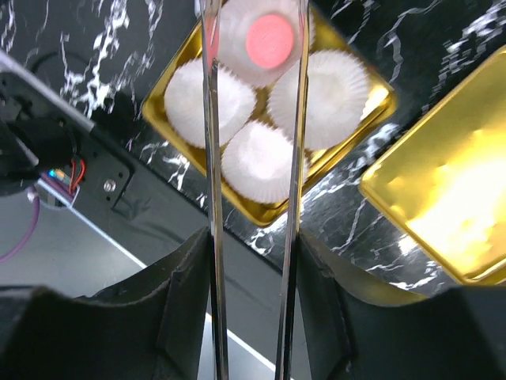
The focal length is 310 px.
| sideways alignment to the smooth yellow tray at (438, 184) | Right by 18.0 cm. |
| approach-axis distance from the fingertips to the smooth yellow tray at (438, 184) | 11.8 cm. |
